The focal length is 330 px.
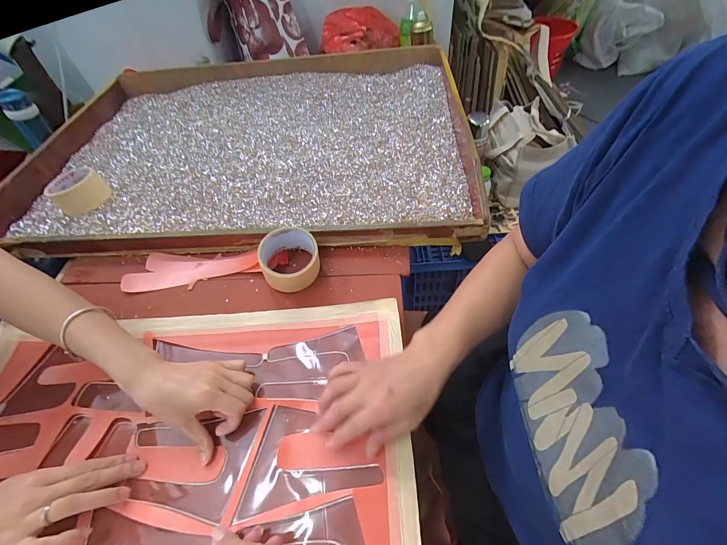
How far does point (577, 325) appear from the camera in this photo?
250 millimetres

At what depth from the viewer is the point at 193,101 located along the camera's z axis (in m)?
0.90

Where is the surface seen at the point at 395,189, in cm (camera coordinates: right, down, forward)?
(5.8, -15.4, 60.9)

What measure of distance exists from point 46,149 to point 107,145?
11.4 cm

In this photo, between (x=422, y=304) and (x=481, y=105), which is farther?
(x=481, y=105)

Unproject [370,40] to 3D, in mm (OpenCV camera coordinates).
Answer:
(22, -725, 1029)

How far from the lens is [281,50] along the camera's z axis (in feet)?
3.57

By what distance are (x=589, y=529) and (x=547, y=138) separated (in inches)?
34.89

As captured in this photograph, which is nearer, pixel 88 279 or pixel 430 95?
pixel 88 279

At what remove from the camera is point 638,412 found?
0.20 metres

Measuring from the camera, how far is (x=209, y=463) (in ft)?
1.22

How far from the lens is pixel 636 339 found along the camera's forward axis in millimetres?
208

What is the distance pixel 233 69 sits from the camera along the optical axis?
2.867 ft

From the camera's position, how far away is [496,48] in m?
1.22

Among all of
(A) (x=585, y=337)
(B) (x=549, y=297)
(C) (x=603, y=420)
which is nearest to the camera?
(C) (x=603, y=420)

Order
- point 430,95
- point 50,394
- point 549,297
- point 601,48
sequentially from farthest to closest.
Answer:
point 601,48
point 430,95
point 50,394
point 549,297

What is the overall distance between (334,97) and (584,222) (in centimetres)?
72.8

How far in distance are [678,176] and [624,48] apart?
2.69 meters

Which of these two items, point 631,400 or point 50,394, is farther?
point 50,394

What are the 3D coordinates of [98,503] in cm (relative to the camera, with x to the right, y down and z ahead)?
(-26.6, 23.1, 32.9)

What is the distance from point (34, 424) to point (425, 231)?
22.98 inches

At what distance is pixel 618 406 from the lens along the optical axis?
21.3cm

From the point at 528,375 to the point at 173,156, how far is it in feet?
2.69
